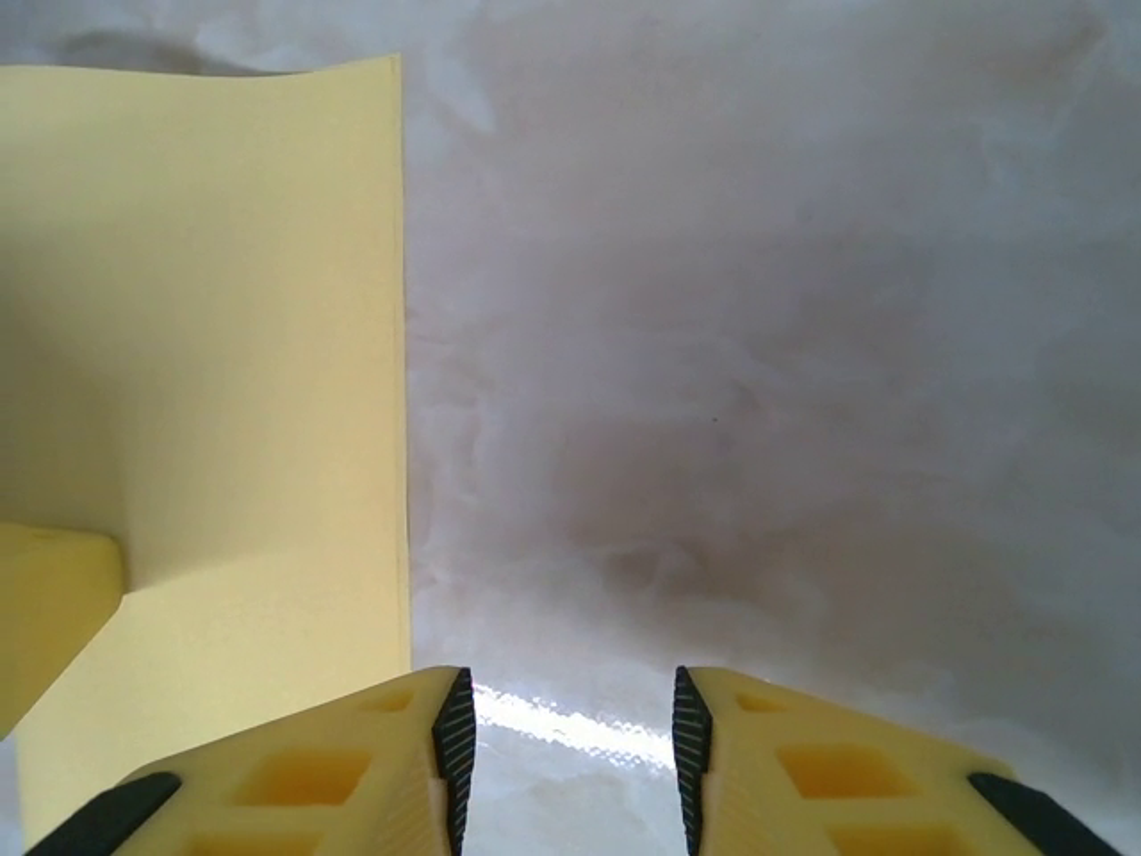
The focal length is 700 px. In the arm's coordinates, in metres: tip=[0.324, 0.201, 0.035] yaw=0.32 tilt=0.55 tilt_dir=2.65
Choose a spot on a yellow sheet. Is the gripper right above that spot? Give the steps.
Yellow sheet: at (204, 304)
Going straight down, the gripper lands at: (634, 639)
Error right in the picture ≈ -0.093 m
Error up in the picture ≈ 0.060 m
Picture right, in the arm's axes = (cos(yaw), sin(yaw)) = (cos(0.32), sin(0.32)) = (0.949, 0.315)
Picture up, in the arm's axes = (-sin(yaw), cos(yaw)) = (-0.315, 0.949)
Move = error right × picture right + error up × picture up = -0.093 × (0.949, 0.315) + 0.060 × (-0.315, 0.949) = (-0.107, 0.028) m
Target = tip + move = (0.324, 0.201) + (-0.107, 0.028) = (0.217, 0.229) m
Distance to move = √((-0.107)² + 0.028²) = 0.111 m
Lined up (within 0.02 m)? 0.111 ≥ 0.02, so no
